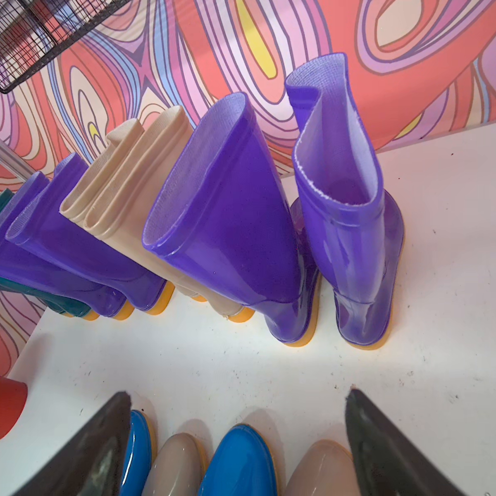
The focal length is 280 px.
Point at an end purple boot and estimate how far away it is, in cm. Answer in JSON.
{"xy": [350, 211], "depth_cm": 13.4}
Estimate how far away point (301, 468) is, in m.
0.282
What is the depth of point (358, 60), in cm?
44.5
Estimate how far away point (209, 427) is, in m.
0.382
